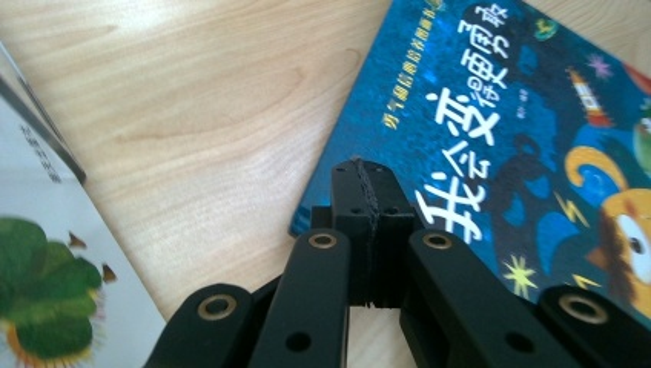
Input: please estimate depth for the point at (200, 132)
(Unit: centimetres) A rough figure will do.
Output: 16 cm.
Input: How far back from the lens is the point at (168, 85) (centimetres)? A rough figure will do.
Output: 16 cm.
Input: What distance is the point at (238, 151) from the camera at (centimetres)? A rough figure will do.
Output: 16 cm.
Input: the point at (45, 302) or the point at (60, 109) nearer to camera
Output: The point at (45, 302).
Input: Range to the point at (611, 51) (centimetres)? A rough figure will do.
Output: 30 cm.
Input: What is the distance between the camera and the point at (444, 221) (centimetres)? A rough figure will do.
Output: 14 cm.
